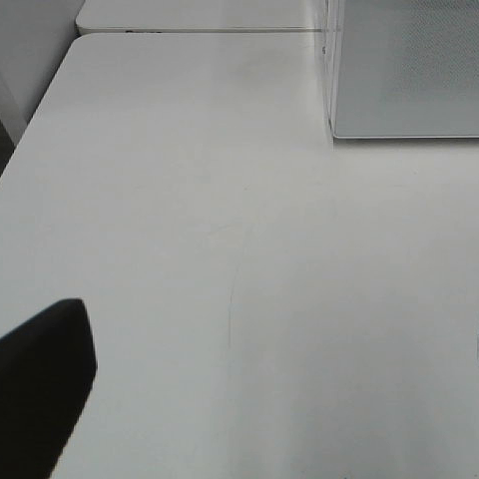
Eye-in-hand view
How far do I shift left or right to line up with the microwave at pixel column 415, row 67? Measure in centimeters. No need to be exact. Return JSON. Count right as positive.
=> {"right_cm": 12}
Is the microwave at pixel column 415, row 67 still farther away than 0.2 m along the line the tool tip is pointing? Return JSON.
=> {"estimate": true}
